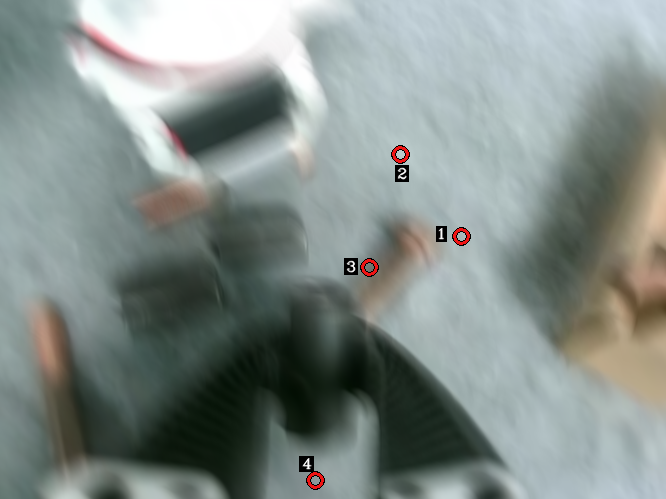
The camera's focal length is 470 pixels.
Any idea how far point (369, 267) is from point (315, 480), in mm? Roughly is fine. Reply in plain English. Roughly 79mm.
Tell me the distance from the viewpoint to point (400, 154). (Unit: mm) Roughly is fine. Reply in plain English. The depth is 215mm.
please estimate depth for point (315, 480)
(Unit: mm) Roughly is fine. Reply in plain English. Point (315, 480) sits about 154mm away.
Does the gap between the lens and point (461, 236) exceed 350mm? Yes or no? No
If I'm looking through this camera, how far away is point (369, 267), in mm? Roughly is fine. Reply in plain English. 190mm.
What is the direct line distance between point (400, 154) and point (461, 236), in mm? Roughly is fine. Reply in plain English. 48mm or so.
